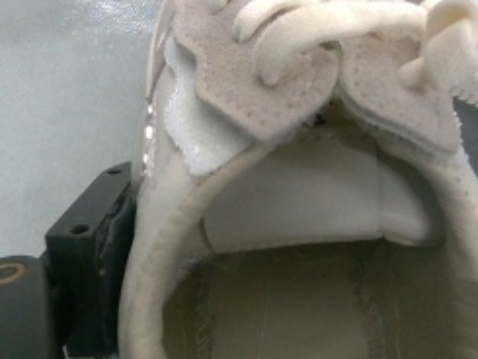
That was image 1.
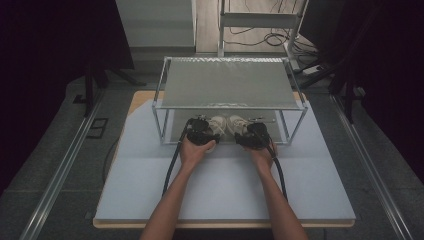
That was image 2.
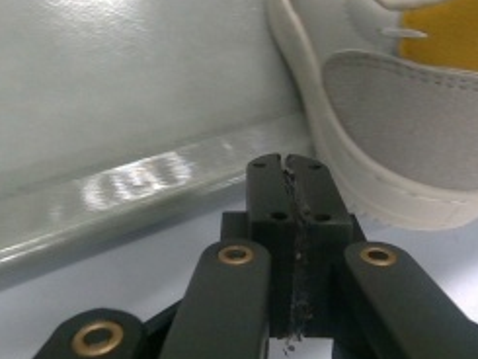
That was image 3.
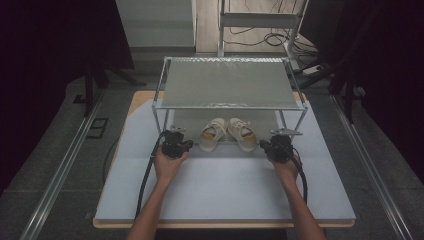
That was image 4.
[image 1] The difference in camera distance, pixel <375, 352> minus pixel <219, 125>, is 2 cm.
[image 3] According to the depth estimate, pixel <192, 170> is 15 cm from the camera.
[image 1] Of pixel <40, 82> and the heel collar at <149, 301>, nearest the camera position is the heel collar at <149, 301>.
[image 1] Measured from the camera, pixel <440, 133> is 6 cm away.
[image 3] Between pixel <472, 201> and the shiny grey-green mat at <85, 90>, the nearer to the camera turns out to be pixel <472, 201>.
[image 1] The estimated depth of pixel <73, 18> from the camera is 17 cm.
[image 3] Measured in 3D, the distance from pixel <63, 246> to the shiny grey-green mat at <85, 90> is 6 cm.
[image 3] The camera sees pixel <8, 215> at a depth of 13 cm.
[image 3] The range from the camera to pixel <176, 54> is 17 cm.
